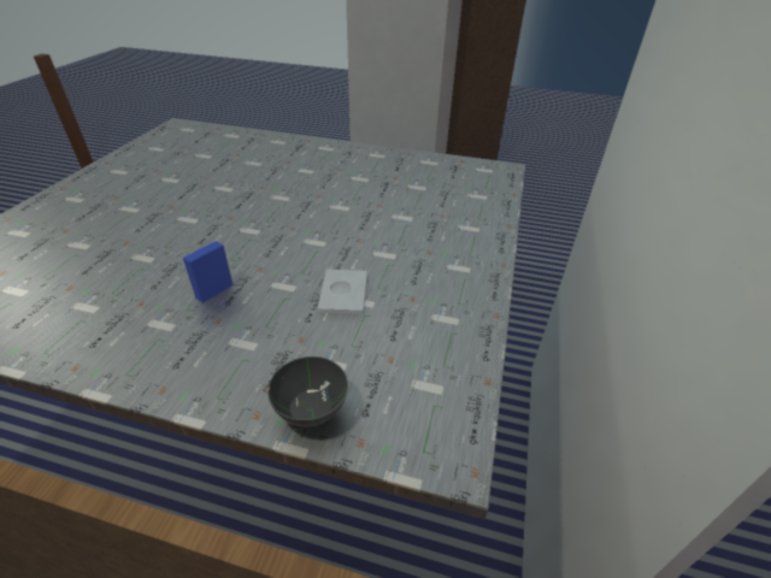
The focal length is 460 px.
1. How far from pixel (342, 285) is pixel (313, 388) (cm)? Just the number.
25.2
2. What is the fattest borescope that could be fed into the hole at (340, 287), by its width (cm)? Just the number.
4.1
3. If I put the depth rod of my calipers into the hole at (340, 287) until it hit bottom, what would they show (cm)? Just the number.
0.7
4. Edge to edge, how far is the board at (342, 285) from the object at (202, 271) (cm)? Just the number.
17.4
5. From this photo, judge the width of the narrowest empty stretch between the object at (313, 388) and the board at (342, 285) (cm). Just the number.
15.7
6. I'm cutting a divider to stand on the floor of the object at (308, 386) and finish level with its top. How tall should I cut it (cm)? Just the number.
4.7
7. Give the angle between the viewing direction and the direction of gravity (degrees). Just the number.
50
